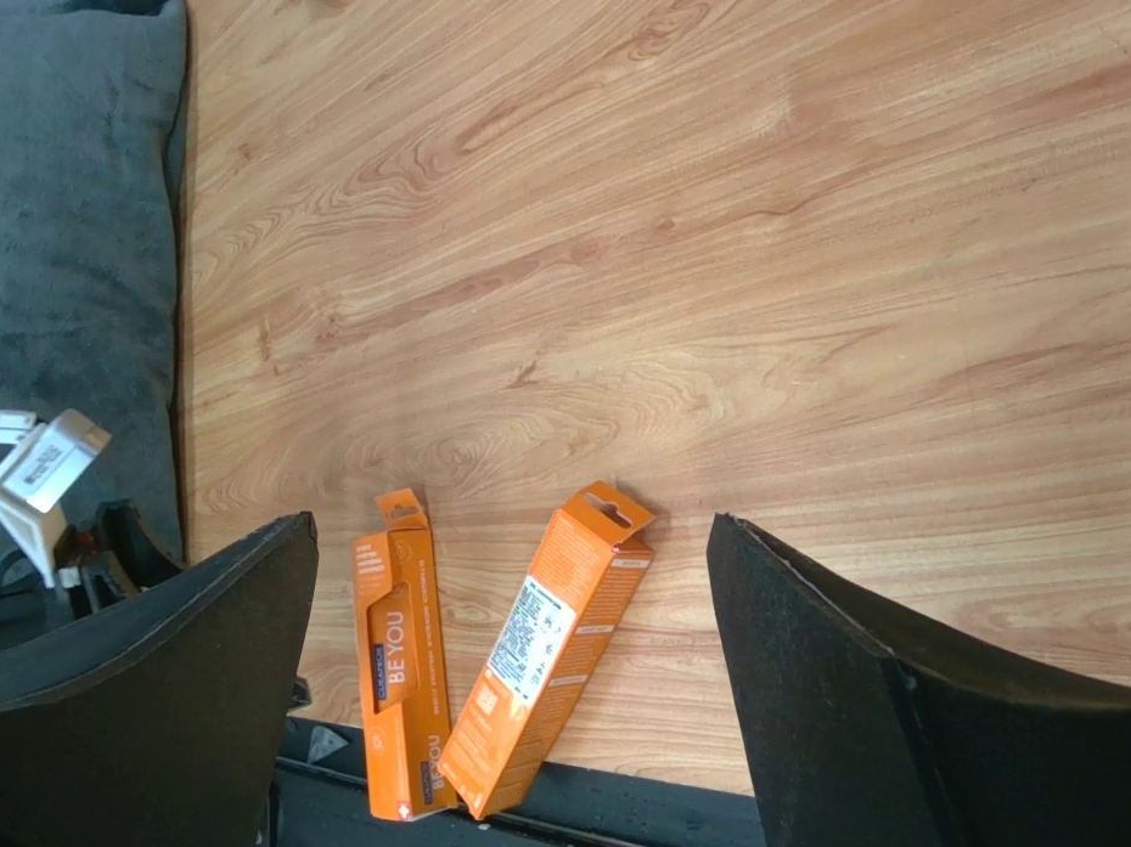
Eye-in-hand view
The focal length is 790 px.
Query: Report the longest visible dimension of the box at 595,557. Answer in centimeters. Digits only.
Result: 17.3
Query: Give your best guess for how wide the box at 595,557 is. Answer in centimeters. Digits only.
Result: 4.8
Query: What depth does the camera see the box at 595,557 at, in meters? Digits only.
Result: 0.352
